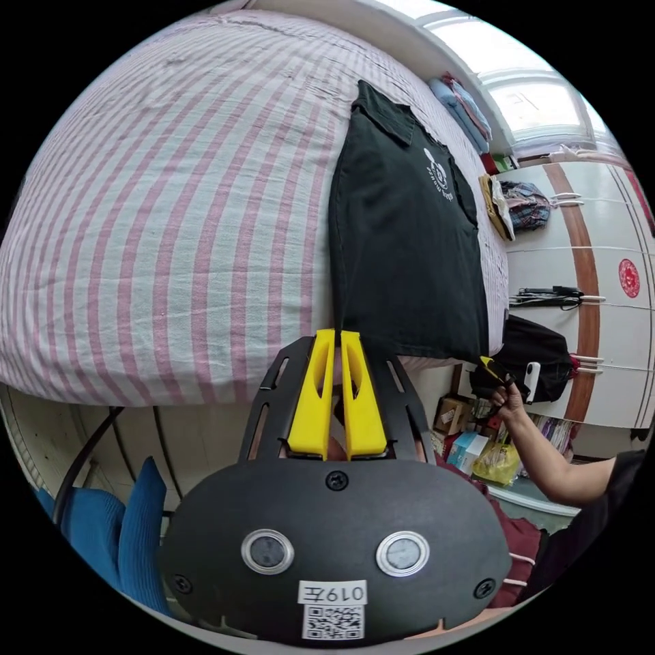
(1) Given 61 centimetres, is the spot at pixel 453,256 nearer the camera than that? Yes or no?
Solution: yes
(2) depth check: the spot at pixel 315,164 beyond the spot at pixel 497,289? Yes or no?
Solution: no
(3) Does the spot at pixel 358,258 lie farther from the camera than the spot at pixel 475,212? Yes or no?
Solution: no
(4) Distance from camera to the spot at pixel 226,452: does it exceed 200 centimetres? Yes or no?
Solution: no
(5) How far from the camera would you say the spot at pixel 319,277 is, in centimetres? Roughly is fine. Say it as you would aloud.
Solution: twenty-three centimetres
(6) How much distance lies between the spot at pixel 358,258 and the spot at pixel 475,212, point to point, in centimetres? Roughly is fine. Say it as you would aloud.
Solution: seventy centimetres
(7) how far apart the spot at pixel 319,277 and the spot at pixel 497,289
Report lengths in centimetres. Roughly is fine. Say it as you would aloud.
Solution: ninety-eight centimetres
